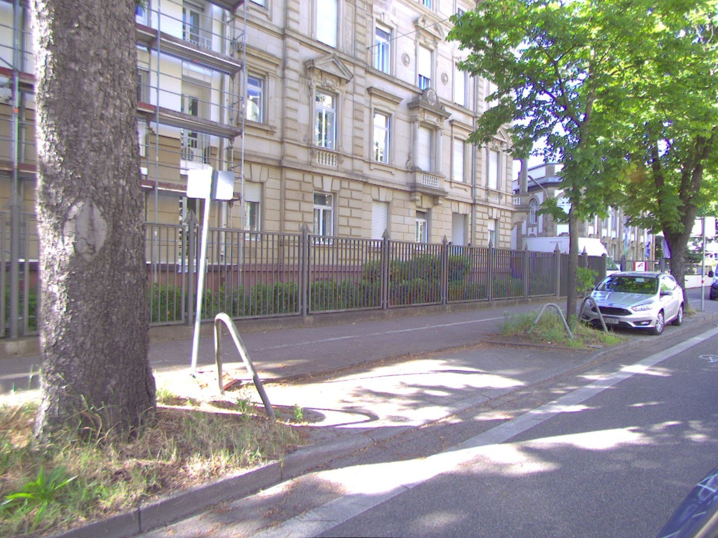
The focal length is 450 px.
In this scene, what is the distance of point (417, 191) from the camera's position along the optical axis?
2068 cm

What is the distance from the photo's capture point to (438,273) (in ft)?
49.3

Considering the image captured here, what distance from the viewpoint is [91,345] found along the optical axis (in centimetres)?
685

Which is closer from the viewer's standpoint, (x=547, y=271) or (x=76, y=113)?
(x=76, y=113)

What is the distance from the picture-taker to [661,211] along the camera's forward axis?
15.6m

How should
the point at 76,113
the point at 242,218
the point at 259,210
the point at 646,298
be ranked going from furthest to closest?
the point at 259,210 > the point at 242,218 > the point at 646,298 > the point at 76,113

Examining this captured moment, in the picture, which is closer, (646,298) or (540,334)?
(540,334)

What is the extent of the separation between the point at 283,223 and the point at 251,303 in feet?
24.6

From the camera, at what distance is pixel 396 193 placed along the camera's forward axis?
20.3 meters

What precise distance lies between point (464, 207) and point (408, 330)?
15.9m

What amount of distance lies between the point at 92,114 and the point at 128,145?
10.8 inches

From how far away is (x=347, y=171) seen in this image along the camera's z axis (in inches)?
704

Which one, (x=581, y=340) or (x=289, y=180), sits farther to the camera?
(x=289, y=180)

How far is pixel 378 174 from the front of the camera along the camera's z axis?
1950 cm

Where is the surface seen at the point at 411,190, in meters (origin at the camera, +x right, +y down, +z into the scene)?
(2.48, -3.56, 20.91)

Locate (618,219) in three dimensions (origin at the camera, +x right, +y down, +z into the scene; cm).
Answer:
(2369, -435, 4088)

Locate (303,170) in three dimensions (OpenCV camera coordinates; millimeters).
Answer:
(-2090, -3551, 16594)

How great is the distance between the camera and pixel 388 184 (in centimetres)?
1972

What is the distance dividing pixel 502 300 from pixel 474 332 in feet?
20.4

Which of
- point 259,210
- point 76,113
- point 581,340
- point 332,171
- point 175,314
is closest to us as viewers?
point 76,113

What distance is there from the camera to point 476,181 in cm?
2451

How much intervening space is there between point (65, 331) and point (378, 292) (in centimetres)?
883

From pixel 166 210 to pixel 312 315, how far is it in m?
6.55
